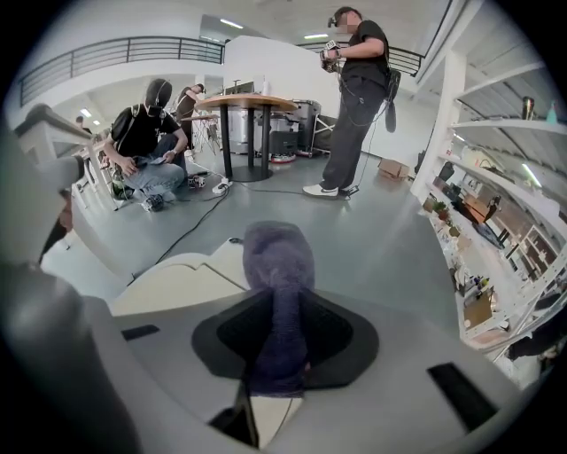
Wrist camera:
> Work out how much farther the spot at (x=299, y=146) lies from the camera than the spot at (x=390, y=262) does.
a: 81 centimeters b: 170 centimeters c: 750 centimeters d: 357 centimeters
b
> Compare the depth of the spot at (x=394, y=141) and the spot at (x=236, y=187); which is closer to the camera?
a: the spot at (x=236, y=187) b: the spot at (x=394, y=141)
a
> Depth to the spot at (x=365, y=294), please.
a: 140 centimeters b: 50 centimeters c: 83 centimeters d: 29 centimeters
b
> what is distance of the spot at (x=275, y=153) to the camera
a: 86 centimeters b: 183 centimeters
b
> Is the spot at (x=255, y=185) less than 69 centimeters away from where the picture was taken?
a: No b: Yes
a
